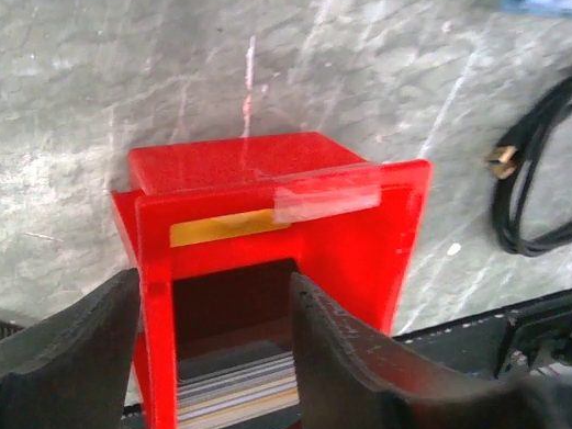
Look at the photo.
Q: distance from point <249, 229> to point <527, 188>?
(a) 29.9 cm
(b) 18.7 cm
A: (b) 18.7 cm
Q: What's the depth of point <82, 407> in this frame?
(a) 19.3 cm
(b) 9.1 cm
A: (b) 9.1 cm
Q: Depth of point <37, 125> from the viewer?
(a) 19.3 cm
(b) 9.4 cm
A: (a) 19.3 cm
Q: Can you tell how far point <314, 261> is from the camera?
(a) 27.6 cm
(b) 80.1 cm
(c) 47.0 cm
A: (a) 27.6 cm
